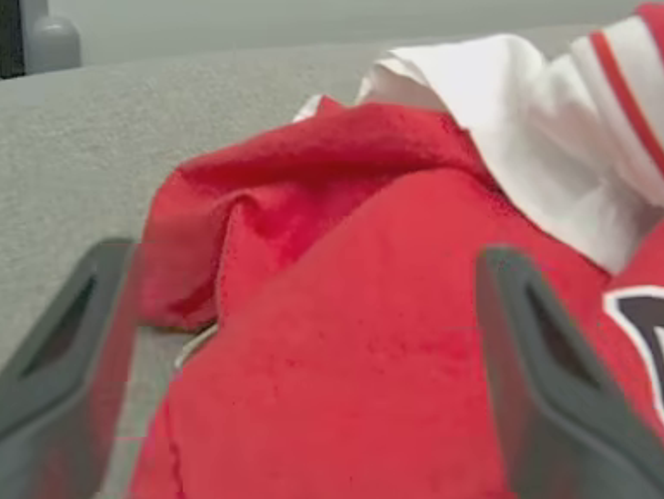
### 9 centimeters — is point (433, 202) closer than that to the camera? True or false?
false

### For this image, determine the depth of point (383, 406).
Depth: 16.1 centimeters.

### What is the depth value of point (442, 251)?
Maybe 19.0 centimeters.

